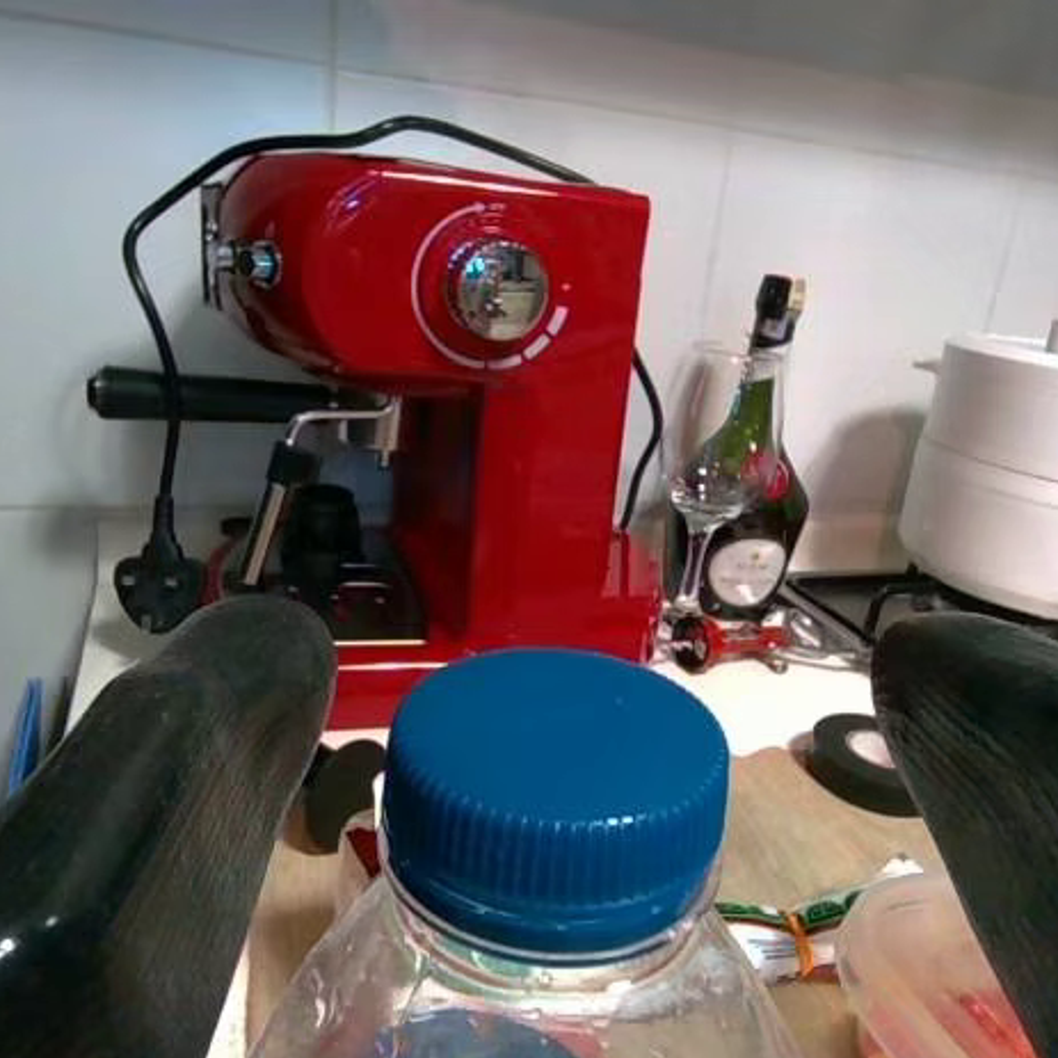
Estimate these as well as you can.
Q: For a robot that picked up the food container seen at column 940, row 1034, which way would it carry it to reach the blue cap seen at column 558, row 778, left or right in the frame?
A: left
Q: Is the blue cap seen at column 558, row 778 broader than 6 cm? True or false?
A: False
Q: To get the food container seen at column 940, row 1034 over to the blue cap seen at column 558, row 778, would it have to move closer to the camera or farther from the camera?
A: closer
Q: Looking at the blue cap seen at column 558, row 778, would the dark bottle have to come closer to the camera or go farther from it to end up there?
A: closer
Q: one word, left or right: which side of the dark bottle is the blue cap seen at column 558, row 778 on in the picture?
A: left
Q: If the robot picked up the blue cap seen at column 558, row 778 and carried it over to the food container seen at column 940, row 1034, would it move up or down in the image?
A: down
